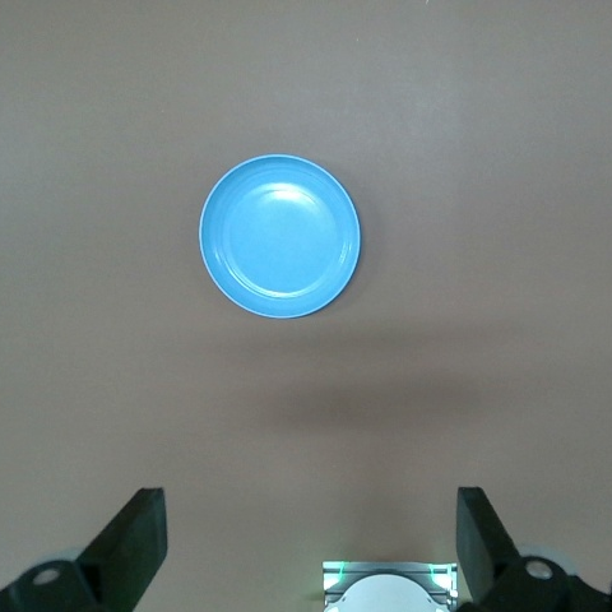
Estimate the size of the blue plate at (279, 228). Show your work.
Actual span ≈ 19.7 cm
Edges: (280, 154), (280, 316)
Span in pixels = 316 − 154 = 162 px
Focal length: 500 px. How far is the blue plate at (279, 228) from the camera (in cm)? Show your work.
Distance from the camera = focal length × actual span ÷ span in pixels = 500 × 19.7 ÷ 162 = 60.8 cm
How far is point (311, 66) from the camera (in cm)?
57.9
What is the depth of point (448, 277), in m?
0.622
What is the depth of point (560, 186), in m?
0.591
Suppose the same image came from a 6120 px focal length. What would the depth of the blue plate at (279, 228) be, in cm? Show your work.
Distance from the camera = focal length × actual span ÷ span in pixels = 6120 × 19.7 ÷ 162 = 744.2 cm
